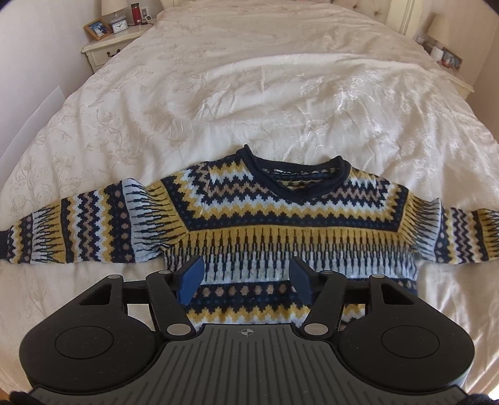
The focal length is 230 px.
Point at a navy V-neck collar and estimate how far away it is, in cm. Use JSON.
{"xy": [293, 174], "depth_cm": 37.0}
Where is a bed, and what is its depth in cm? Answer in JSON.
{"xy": [281, 93], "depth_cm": 53.5}
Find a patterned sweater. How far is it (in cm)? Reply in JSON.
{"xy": [281, 224], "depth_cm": 32.1}
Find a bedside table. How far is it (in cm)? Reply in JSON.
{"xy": [106, 47], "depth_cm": 109.1}
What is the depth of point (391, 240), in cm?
29.7
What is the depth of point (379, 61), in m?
0.677
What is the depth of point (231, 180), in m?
0.357
